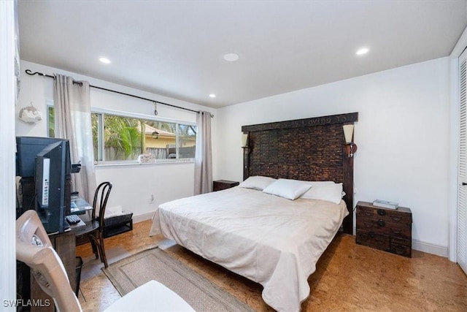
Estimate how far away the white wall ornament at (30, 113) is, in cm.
236.7
